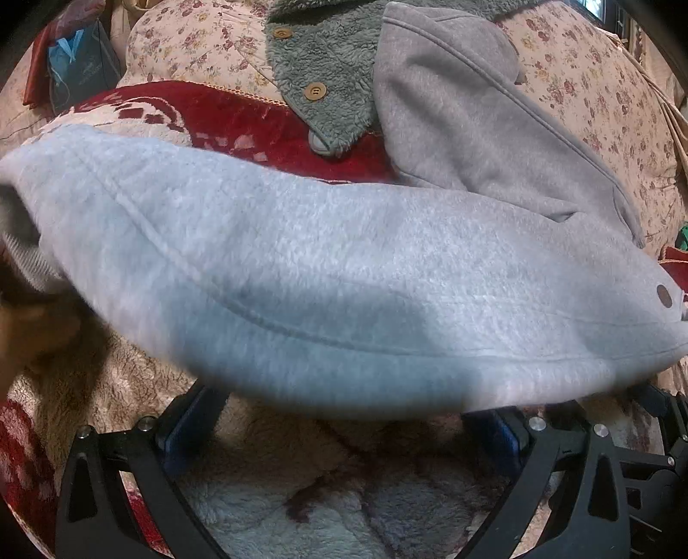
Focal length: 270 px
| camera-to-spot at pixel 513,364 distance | 9.1 centimetres |
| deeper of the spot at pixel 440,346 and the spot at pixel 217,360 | the spot at pixel 440,346 |
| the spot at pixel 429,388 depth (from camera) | 7.9 centimetres |
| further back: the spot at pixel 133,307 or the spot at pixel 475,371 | the spot at pixel 475,371 |
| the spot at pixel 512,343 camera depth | 10.3 centimetres |
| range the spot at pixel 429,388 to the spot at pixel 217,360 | 6.7 centimetres |
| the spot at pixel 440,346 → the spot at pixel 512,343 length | 4.1 centimetres |
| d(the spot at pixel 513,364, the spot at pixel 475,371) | 2.3 centimetres |
